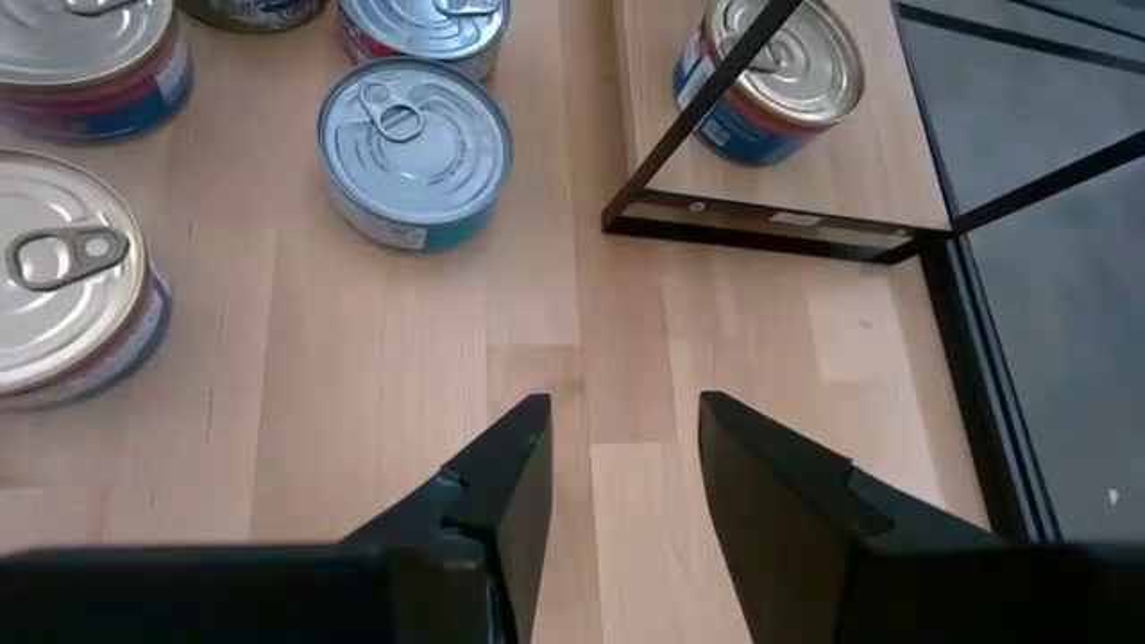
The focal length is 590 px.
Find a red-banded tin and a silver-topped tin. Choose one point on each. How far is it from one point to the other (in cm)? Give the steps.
Red-banded tin: at (84, 296), depth ≈ 19.4 cm
Silver-topped tin: at (448, 33), depth ≈ 28.6 cm
Offset in the image plane ≈ 16.8 cm
Depth offset = 28.6 - 19.4 = 9.2 cm
Distance = √(offset in the image plane² + depth offset²) = √(16.8² + 9.2²) = 19.2 cm
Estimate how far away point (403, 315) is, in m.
0.265
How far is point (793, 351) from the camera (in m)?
0.324
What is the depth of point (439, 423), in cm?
25.5
